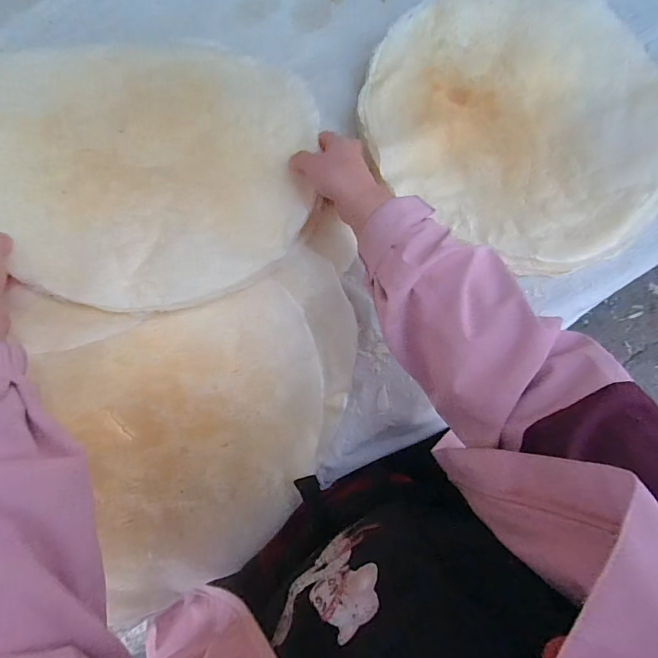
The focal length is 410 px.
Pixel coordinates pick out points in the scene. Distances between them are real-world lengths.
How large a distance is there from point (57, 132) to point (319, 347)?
13.73 inches

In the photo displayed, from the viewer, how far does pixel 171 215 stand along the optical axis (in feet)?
1.343

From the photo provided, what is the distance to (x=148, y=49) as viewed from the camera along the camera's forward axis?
498mm

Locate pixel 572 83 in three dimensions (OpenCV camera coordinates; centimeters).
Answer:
(29.6, -29.9, 49.2)

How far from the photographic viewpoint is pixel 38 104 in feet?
1.385

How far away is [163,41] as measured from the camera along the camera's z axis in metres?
0.507

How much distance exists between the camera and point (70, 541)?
25.1 centimetres

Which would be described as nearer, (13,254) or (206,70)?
(13,254)

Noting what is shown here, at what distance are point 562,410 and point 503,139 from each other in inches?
14.62

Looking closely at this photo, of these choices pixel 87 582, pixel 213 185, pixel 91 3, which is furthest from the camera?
pixel 91 3

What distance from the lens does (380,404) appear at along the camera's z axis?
0.448m

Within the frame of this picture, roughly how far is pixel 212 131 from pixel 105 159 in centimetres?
11.6

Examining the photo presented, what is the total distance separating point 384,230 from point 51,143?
34.8 centimetres

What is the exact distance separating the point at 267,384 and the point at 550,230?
1.152ft

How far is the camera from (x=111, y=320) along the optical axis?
377 mm

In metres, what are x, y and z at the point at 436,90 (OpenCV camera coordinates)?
(0.130, -0.289, 0.490)

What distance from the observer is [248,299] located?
417 mm

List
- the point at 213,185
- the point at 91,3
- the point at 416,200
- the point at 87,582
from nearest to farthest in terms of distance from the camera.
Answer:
the point at 87,582 < the point at 416,200 < the point at 213,185 < the point at 91,3

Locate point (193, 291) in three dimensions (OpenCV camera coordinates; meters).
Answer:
(-0.125, -0.035, 0.379)

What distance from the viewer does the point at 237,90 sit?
0.475 meters

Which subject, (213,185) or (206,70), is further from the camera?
(206,70)

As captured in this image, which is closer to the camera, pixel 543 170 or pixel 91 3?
pixel 543 170

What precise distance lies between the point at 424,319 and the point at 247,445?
22.2cm
